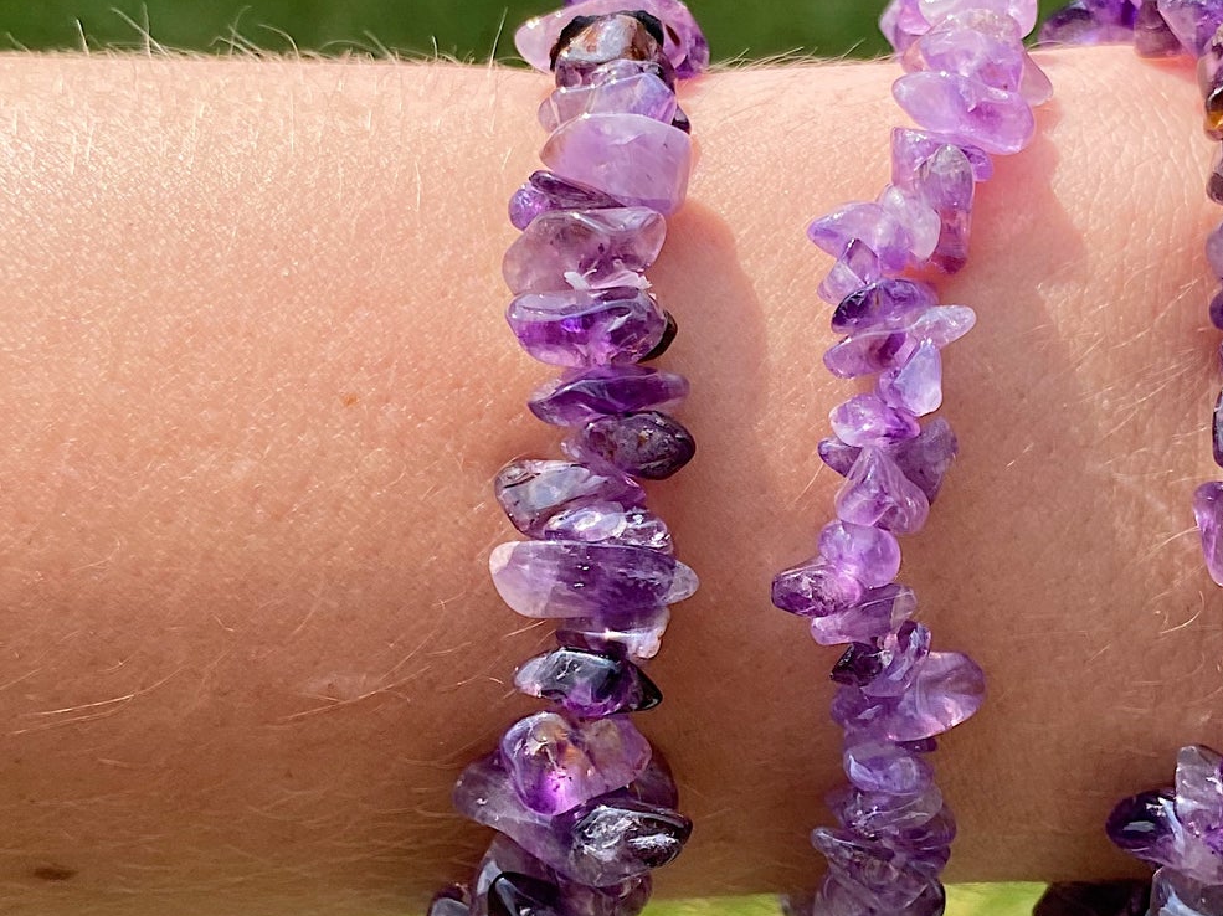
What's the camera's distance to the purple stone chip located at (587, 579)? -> about 17cm
